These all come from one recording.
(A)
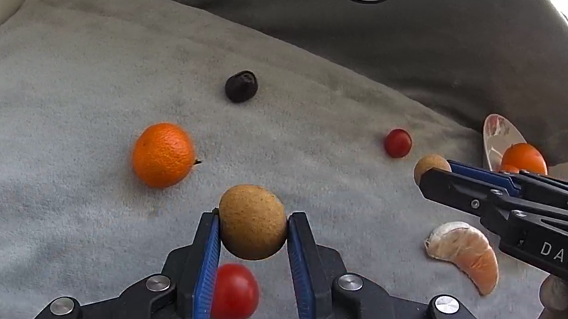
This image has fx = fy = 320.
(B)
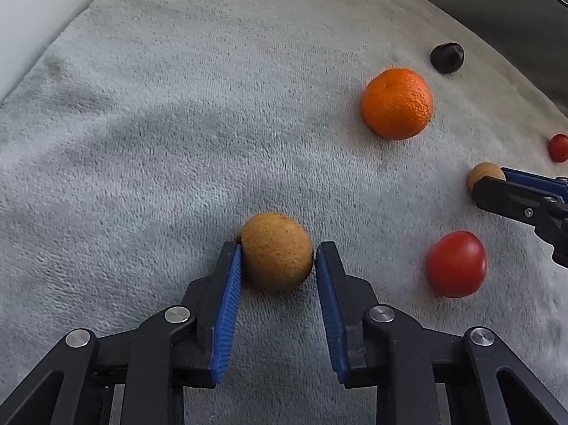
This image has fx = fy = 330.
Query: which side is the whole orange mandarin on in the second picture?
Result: right
